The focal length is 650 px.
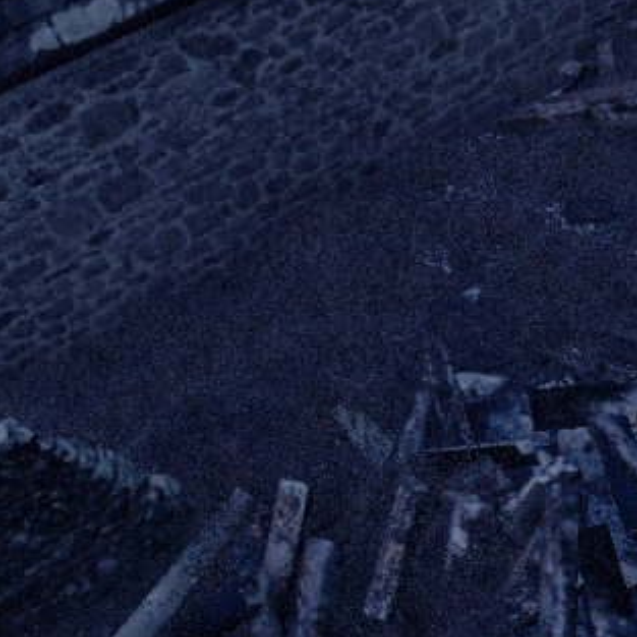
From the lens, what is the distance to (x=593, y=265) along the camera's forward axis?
192 inches

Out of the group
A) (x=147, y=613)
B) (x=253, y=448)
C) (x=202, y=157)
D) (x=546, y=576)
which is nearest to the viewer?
(x=546, y=576)

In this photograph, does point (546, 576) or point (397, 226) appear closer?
point (546, 576)

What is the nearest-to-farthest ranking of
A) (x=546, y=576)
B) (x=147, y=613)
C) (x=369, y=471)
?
(x=546, y=576) → (x=147, y=613) → (x=369, y=471)

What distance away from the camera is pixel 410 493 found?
407 cm

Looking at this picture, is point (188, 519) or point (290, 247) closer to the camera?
point (188, 519)

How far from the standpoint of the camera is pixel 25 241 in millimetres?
5537

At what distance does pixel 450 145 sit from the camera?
6.49m

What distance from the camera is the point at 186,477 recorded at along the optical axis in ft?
15.7

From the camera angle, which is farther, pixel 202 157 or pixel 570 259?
pixel 202 157

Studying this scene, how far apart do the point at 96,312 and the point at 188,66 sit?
2.46 meters

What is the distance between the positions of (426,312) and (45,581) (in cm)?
302

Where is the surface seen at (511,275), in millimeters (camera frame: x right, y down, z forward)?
(1480, -362, 5006)

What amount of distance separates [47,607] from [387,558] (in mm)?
2070

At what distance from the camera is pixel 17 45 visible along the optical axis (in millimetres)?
4594

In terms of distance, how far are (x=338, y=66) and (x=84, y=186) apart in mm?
2559

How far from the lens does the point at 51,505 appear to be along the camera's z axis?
3.90m

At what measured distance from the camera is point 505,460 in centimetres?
425

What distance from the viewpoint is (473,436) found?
13.8 ft

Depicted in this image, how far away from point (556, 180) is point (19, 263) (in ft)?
15.8

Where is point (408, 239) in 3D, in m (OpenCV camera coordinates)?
(0.80, -0.75, 5.80)

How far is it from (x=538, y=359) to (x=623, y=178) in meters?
1.97

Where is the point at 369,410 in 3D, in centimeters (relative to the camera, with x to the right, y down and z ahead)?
(36, 60, 480)
